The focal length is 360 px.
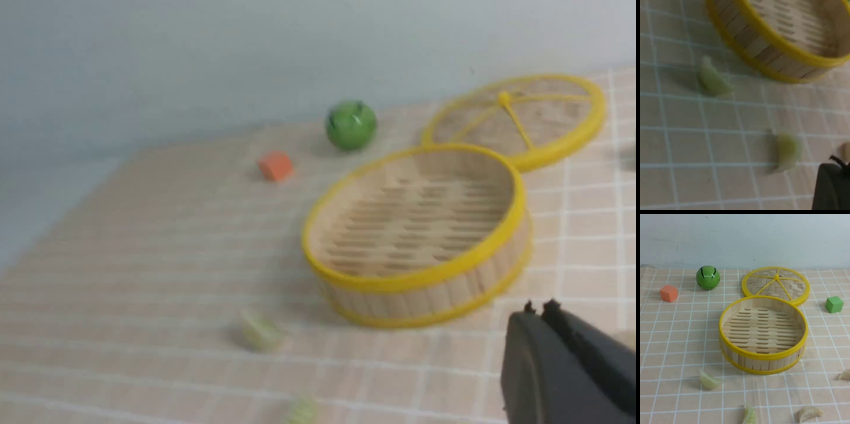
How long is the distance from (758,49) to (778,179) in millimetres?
160

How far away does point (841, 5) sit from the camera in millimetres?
575

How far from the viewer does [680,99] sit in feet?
1.287

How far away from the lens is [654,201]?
326 millimetres

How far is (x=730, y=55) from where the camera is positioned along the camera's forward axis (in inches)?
18.52

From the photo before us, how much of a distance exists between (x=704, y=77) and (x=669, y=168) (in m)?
0.123

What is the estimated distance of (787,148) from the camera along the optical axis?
0.448 metres

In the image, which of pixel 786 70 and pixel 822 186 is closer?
pixel 822 186

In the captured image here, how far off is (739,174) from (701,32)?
18.8 centimetres

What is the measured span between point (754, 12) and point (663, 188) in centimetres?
22.7

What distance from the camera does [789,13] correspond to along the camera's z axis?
0.541 meters

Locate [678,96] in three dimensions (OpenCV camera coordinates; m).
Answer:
(-0.074, -0.010, 0.392)

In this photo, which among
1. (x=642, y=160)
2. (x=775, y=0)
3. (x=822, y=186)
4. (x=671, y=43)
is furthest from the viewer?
(x=775, y=0)

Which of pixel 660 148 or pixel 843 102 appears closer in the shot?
pixel 660 148

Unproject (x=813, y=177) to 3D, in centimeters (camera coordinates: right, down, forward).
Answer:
(8.6, 9.1, 46.7)

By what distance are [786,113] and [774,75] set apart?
0.177 feet

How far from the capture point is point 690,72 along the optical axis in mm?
419

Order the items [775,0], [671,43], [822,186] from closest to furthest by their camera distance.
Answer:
[822,186] < [671,43] < [775,0]

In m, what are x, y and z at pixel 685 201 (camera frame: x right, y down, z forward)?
(-0.057, 0.094, 0.345)

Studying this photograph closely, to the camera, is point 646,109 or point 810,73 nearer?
point 646,109

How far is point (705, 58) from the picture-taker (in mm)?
443

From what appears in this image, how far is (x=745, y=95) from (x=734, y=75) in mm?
29

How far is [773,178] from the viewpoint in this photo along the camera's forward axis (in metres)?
0.425
